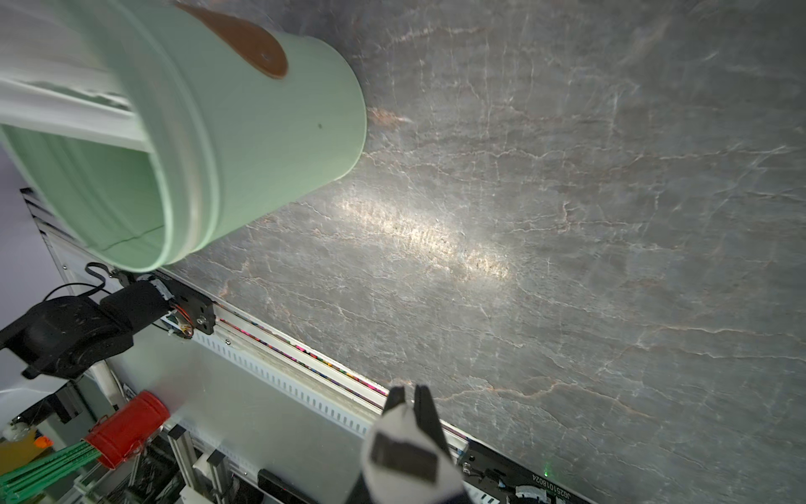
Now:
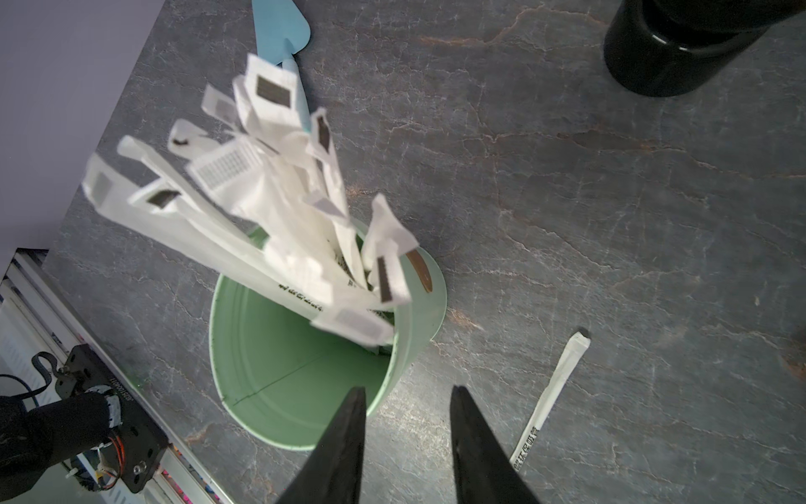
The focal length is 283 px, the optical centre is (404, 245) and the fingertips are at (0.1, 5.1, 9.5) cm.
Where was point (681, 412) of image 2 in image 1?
[647, 144]
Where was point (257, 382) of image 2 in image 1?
[137, 228]
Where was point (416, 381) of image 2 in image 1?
[362, 200]
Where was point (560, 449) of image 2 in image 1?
[509, 222]
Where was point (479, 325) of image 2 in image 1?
[405, 117]
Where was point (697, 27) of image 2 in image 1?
out of view
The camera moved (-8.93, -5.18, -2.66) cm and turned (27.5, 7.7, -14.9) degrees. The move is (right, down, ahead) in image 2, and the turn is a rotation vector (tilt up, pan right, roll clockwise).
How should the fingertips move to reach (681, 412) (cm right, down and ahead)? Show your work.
Same point in image 1: (647, 144)
Lens distortion: small
Without the rotation = (647, 144) rotated by (-27.5, -7.7, 14.9) degrees = (586, 340)
Disparity in x = 586 - 681 = -95 px
Pixels from centre = 586 - 404 = 182 px
Depth = (focal length × move right - pixels from centre × move ahead) / disparity = (283 × (-8.93) - 182 × (-2.66)) / (-95) = (-2527.19 - (-484.12)) / (-95) = -2043.07 / (-95) = 21.5 cm
Right of the camera ≈ 21.0 cm
Down from the camera ≈ 11.9 cm
From the fingertips = (right, down, depth) - fingertips = (21.0, 11.9, 21.5) - (0.1, 5.1, 9.5) = (20.9, 6.8, 12.0) cm
Between the fingers? no
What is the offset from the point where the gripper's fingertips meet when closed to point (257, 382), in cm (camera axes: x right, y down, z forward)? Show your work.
Same point in image 1: (137, 228)
Lens distortion: small
Without the rotation = (137, 228) rotated by (-27.5, -7.7, 14.9) degrees = (42, 287)
Disparity in x = 42 - 257 = -215 px
Pixels from centre = 42 - 404 = -362 px
Depth = (focal length × move right - pixels from centre × move ahead) / disparity = (283 × (-8.93) - (-362) × (-2.66)) / (-215) = (-2527.19 - 962.92) / (-215) = -3490.11 / (-215) = 16.2 cm
Right of the camera ≈ -8.5 cm
Down from the camera ≈ 7.4 cm
From the fingertips = (right, down, depth) - fingertips = (-8.5, 7.4, 16.2) - (0.1, 5.1, 9.5) = (-8.6, 2.3, 6.7) cm
Between the fingers? no
